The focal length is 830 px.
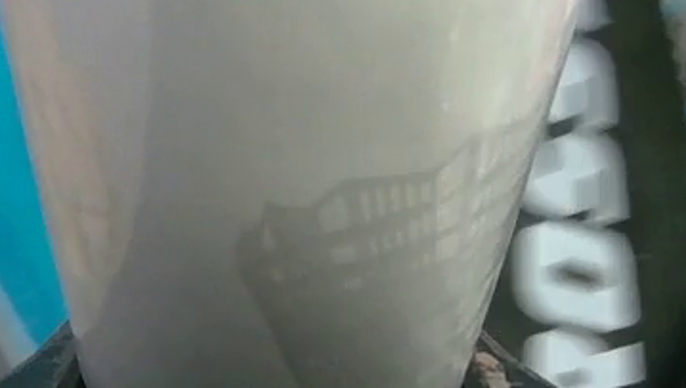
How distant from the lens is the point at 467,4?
63 millimetres

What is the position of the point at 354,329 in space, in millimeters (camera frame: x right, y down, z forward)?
(1, 13, 79)

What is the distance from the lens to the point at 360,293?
7.6 cm

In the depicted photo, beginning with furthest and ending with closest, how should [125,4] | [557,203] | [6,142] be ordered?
[557,203], [6,142], [125,4]

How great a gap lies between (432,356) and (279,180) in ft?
0.104

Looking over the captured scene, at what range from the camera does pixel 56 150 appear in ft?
0.237

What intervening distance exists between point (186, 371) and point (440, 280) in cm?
2.7

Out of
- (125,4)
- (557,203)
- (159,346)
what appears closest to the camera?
(125,4)

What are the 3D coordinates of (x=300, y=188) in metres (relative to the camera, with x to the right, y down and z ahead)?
(-0.004, 0.000, 0.068)

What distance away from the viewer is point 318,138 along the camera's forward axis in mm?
65

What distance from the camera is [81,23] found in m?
0.062

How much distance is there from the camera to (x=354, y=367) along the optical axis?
0.271 feet

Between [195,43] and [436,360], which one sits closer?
[195,43]

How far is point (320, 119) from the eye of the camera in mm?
64

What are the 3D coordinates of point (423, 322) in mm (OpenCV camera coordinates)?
(8, 13, 83)

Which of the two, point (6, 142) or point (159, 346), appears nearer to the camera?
point (159, 346)

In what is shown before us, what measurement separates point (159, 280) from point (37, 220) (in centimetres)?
26.3

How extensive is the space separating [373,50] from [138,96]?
19mm

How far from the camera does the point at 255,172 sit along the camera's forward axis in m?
0.067

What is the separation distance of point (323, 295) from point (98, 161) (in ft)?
0.076

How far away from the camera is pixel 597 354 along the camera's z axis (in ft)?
1.203

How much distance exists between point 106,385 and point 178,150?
39 mm

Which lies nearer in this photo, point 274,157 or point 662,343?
point 274,157
